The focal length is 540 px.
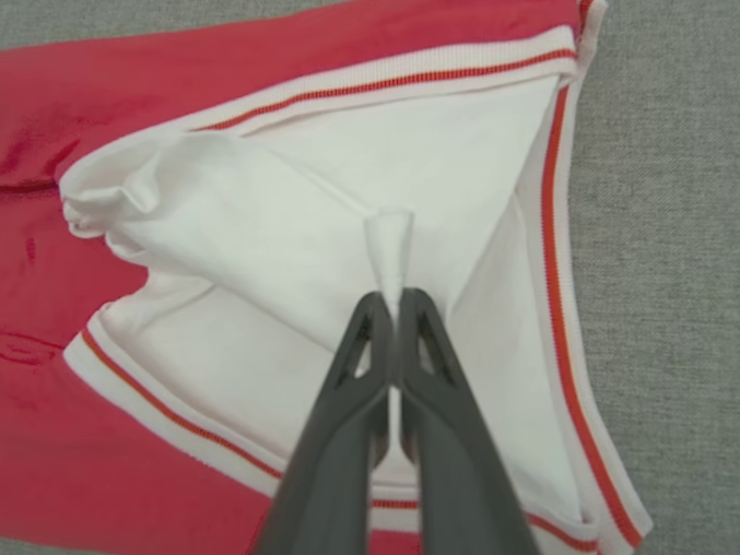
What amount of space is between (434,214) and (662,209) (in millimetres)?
72

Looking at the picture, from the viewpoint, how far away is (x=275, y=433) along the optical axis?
0.506 feet

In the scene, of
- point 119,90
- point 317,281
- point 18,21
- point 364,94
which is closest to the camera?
point 317,281

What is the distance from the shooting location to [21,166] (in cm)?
19.8

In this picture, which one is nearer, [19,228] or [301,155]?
[301,155]

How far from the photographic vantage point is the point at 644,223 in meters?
0.157

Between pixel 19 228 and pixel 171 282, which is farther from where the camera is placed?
pixel 19 228

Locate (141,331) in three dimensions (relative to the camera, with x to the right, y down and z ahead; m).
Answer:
(-0.071, 0.017, 0.167)

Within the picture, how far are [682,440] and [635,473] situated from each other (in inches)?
0.61

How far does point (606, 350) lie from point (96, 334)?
0.490 ft

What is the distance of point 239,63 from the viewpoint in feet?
0.593

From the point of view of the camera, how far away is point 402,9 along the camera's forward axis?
0.163 metres

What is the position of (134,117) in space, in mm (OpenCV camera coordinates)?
(-81, -55, 182)

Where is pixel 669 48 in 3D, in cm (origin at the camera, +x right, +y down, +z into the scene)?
(9.6, -7.4, 16.9)

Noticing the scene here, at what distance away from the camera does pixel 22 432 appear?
0.176 m

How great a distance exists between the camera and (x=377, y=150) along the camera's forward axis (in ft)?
0.492

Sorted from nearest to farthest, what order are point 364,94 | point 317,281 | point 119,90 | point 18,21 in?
1. point 317,281
2. point 364,94
3. point 119,90
4. point 18,21

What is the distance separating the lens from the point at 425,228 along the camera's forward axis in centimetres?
13.8

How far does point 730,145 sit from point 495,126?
0.250ft

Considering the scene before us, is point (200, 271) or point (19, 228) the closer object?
point (200, 271)

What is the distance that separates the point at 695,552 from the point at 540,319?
0.072m

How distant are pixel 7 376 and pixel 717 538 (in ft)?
0.718

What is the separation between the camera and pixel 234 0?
20.4 centimetres
